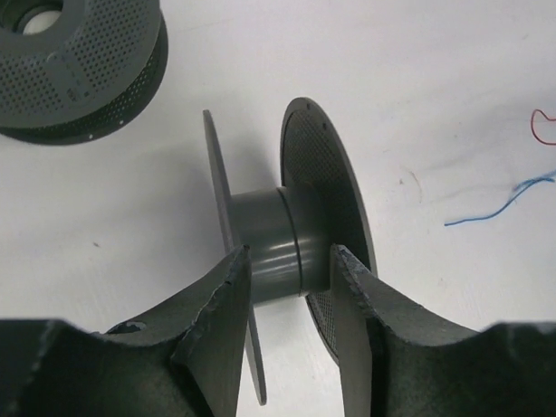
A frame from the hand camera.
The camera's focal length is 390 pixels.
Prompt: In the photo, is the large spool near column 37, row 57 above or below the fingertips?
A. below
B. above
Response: B

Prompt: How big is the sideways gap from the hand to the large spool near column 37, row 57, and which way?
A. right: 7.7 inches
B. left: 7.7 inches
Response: B

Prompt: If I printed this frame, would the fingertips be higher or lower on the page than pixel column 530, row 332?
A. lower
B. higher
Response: B

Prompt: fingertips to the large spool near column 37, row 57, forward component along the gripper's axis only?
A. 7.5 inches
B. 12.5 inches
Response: A

